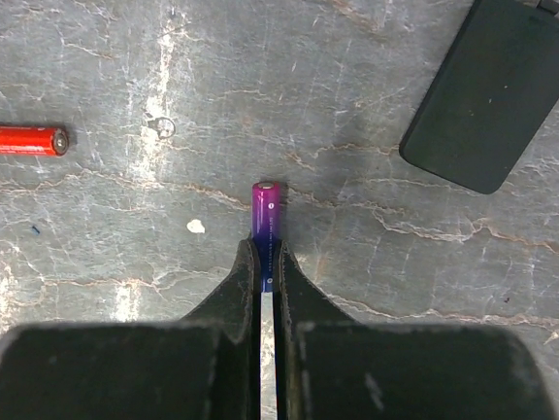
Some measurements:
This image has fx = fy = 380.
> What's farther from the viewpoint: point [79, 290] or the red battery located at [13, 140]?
Point [79, 290] is farther.
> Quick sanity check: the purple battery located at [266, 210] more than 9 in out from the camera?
No.
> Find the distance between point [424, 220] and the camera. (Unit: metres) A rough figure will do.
It's about 0.15 m away.
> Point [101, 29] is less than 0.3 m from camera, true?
Yes.
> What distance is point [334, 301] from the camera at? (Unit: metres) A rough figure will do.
Somewhere near 0.09 m.
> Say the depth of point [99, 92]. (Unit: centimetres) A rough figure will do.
It's about 13 cm away.
